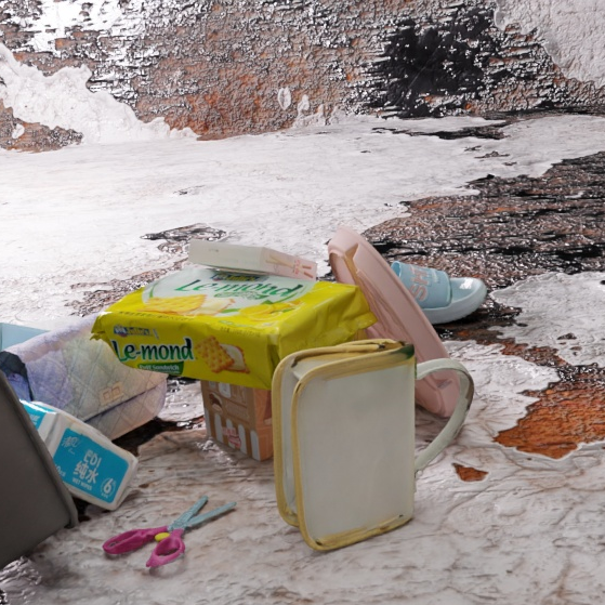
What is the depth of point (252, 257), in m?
1.054
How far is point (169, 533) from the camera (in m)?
0.865
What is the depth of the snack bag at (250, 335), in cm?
96.8
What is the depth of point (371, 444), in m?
0.809
